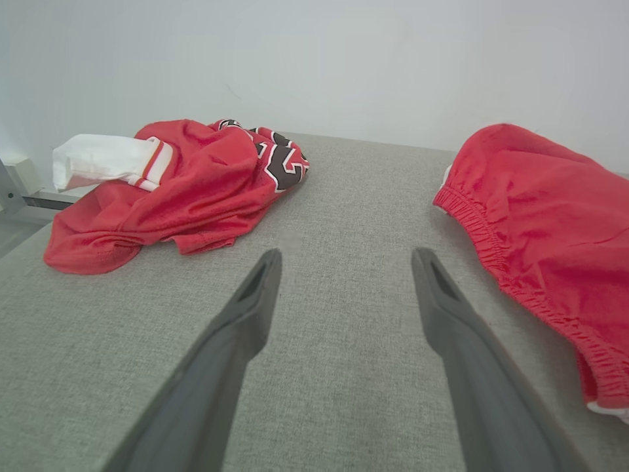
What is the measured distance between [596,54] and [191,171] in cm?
64.5

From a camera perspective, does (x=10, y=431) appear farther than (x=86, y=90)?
No

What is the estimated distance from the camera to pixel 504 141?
10.38 inches

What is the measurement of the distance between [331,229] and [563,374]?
0.186 metres

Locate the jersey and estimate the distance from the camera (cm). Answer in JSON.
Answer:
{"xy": [198, 177], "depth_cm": 24.2}

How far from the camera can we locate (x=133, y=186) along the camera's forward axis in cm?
27.7

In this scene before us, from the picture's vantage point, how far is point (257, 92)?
621 millimetres

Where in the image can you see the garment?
(611,242)

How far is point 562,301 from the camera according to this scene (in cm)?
18.2

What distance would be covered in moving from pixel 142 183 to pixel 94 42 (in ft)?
1.829

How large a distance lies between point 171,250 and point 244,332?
0.643ft

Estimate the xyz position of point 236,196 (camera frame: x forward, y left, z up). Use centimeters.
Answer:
(25.3, 5.9, 3.0)

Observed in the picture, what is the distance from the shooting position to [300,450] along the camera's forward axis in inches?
5.88

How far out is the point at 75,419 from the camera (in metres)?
0.164

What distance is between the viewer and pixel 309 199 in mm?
303

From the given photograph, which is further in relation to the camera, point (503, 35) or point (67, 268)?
point (503, 35)

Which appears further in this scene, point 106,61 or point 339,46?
point 106,61

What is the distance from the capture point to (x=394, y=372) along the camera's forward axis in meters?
0.173

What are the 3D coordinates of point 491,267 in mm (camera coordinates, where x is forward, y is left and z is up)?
(215, -128, -23)
